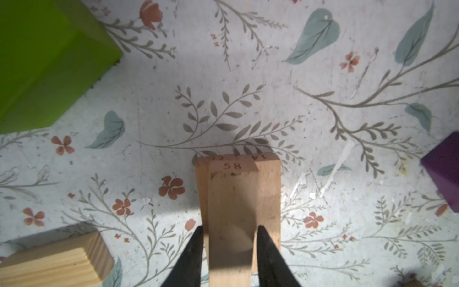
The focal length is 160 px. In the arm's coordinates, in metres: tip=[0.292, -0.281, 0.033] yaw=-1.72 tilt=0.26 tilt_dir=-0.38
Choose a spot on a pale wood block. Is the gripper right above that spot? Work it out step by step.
Pale wood block: pixel (233, 176)
Spot straight below the gripper: (228, 237)
Gap right in the picture ~ 0.002 m
Gap up in the picture ~ 0.039 m
Picture right, in the arm's axes = (cos(yaw), sin(yaw)) = (cos(-1.72), sin(-1.72)) = (-0.149, -0.989)
Picture up, in the arm's axes = (-sin(yaw), cos(yaw)) = (0.989, -0.149)
Move = gap right * picture right + gap up * picture up = 0.002 * (-0.149, -0.989) + 0.039 * (0.989, -0.149) = (0.038, -0.008) m
Target = tip + move = (0.292, -0.281) + (0.038, -0.008) = (0.330, -0.289) m
Length of the move = sqrt(0.038**2 + (-0.008)**2) = 0.039 m
Lined up (within 0.02 m)? 0.039 >= 0.02, so no
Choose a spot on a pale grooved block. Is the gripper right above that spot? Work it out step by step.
Pale grooved block: pixel (266, 160)
Spot straight below the gripper: (228, 237)
Gap right in the picture ~ 0.023 m
Gap up in the picture ~ 0.041 m
Picture right, in the arm's axes = (cos(yaw), sin(yaw)) = (cos(-1.72), sin(-1.72)) = (-0.149, -0.989)
Picture up, in the arm's axes = (-sin(yaw), cos(yaw)) = (0.989, -0.149)
Move = gap right * picture right + gap up * picture up = 0.023 * (-0.149, -0.989) + 0.041 * (0.989, -0.149) = (0.037, -0.029) m
Target = tip + move = (0.292, -0.281) + (0.037, -0.029) = (0.329, -0.310) m
Length of the move = sqrt(0.037**2 + (-0.029)**2) = 0.047 m
Lined up (within 0.02 m)? 0.047 >= 0.02, so no
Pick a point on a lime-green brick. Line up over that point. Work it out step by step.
Lime-green brick: pixel (59, 51)
Spot straight below the gripper: (228, 237)
Gap right in the picture ~ -0.064 m
Gap up in the picture ~ 0.089 m
Picture right, in the arm's axes = (cos(yaw), sin(yaw)) = (cos(-1.72), sin(-1.72)) = (-0.149, -0.989)
Picture up, in the arm's axes = (-sin(yaw), cos(yaw)) = (0.989, -0.149)
Move = gap right * picture right + gap up * picture up = -0.064 * (-0.149, -0.989) + 0.089 * (0.989, -0.149) = (0.098, 0.050) m
Target = tip + move = (0.292, -0.281) + (0.098, 0.050) = (0.390, -0.231) m
Length of the move = sqrt(0.098**2 + 0.050**2) = 0.110 m
Lined up already (within 0.02 m)? 0.110 >= 0.02, so no
